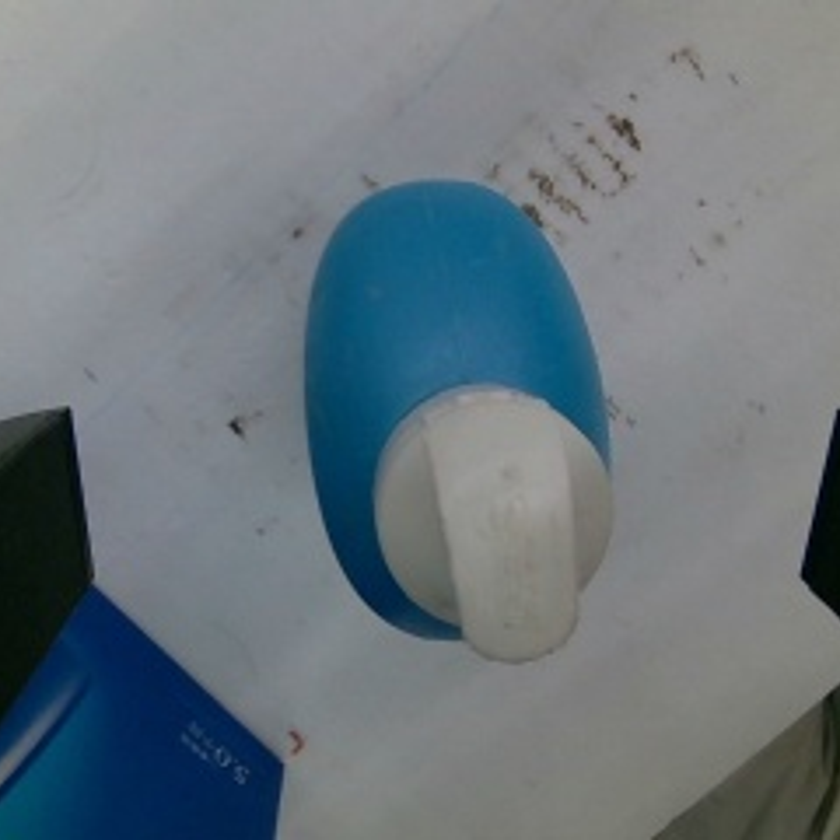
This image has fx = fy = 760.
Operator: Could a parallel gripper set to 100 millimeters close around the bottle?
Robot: Yes
